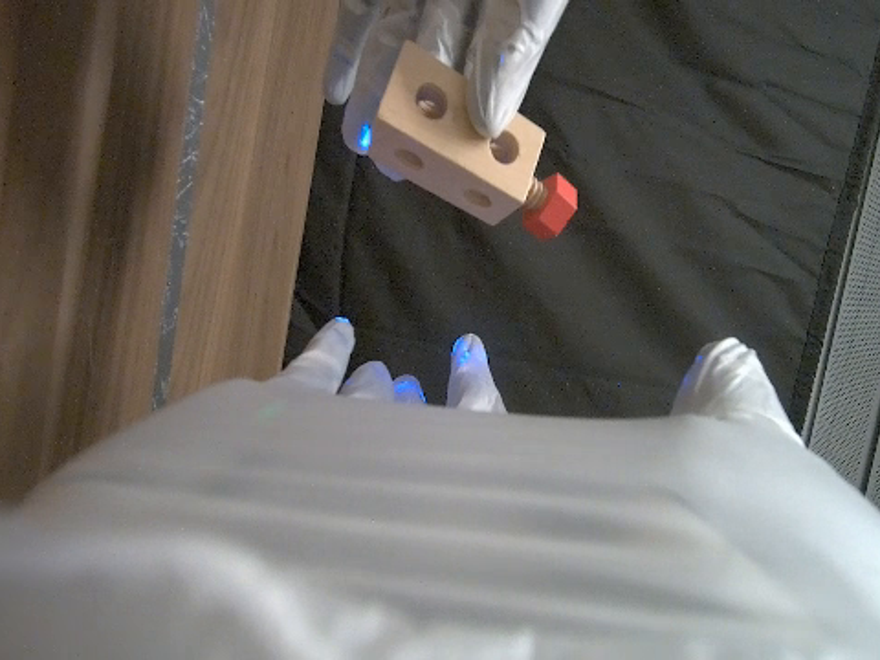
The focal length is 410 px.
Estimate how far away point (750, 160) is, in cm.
62.3
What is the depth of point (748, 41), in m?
0.607
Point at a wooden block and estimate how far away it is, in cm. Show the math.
Location: (470, 167)
Edge pixels: (384, 97), (532, 177)
Size in pixels = sqrt((532 - 384)^2 + (177 - 97)^2) = 168 px
Physical size: about 5.9 cm
Depth = focal length * physical size / size in pixels = 410 * 5.9 / 168 = 14.4 cm
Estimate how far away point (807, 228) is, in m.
0.643
